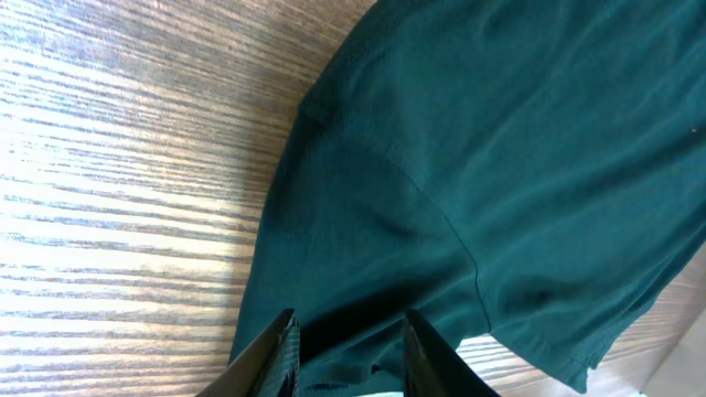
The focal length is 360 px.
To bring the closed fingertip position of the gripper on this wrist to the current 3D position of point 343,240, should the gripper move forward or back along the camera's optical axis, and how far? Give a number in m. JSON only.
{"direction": "forward", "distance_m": 0.061}

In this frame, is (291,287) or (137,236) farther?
(291,287)

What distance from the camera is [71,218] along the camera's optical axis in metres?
0.11

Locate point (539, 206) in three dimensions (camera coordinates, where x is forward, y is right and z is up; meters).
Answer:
(0.219, 0.115, -0.004)

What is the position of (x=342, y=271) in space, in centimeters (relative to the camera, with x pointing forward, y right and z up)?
(16.4, -0.5, -3.3)

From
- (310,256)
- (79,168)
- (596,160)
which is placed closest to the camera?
(79,168)

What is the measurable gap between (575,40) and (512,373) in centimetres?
29.8

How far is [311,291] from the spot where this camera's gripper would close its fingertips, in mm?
69

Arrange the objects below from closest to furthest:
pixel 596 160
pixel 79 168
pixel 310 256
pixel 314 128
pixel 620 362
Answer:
1. pixel 79 168
2. pixel 314 128
3. pixel 310 256
4. pixel 596 160
5. pixel 620 362

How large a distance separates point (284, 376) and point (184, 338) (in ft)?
0.28

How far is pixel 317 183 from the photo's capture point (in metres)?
0.14

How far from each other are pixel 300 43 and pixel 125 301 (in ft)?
0.35

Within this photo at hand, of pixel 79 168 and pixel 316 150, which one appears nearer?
pixel 79 168

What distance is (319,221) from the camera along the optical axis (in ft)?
0.48

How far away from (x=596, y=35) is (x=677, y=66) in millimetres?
96

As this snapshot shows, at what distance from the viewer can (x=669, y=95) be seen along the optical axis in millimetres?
238

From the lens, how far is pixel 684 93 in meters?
0.24

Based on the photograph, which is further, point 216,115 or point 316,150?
point 316,150

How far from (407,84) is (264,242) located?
0.08 meters

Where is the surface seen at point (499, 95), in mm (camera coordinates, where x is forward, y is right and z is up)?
(166, 68, 48)

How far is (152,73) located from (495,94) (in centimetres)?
13.9

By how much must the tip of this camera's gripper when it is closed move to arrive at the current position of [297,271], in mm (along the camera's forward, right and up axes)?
(57, -23, 3)

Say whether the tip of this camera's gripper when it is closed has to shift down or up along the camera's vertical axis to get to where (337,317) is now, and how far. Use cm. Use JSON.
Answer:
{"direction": "down", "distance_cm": 2.5}

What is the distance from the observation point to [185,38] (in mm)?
100

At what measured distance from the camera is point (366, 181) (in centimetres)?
15.0

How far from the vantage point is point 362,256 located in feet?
0.55

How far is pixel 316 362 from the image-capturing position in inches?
7.05
